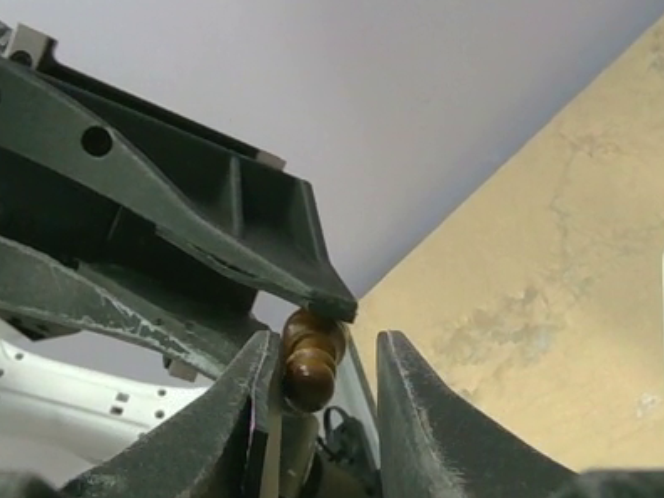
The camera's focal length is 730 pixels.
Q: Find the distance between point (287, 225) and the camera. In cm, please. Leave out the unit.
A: 21.3
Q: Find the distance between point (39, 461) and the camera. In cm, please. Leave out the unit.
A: 51.9
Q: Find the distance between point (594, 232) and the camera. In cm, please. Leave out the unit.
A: 57.4
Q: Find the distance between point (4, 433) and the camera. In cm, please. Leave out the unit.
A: 49.6
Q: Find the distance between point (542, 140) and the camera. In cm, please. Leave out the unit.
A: 70.8
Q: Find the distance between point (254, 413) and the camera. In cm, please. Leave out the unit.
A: 10.1
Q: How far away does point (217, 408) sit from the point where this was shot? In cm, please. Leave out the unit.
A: 10.0
